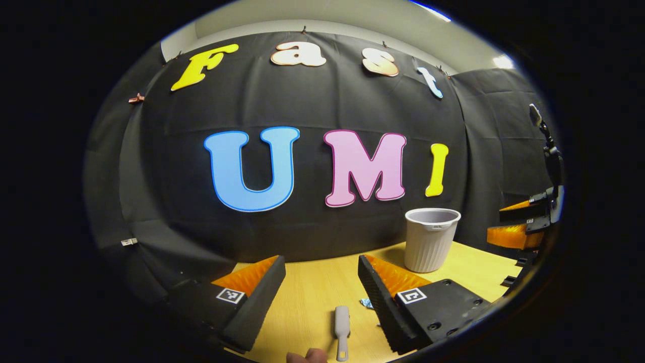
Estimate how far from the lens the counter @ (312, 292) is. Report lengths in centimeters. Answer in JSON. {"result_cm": 44.5}
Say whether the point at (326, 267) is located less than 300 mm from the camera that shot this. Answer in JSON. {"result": false}
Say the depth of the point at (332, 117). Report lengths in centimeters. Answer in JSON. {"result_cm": 50.4}
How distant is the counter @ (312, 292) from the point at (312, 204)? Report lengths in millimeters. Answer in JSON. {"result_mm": 366}
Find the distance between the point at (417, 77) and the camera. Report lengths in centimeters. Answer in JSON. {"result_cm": 54.7}
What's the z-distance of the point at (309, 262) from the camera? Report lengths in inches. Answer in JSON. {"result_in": 25.0}
